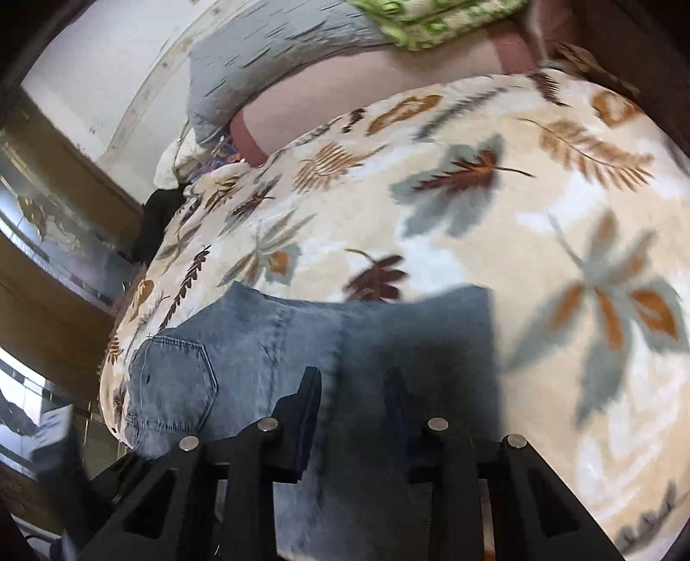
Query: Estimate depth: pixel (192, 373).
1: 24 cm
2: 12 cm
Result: 1
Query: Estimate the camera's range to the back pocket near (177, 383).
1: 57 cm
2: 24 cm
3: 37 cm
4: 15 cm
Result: 2
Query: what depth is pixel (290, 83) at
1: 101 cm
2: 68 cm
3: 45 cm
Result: 3
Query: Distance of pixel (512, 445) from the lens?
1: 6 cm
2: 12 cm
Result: 1
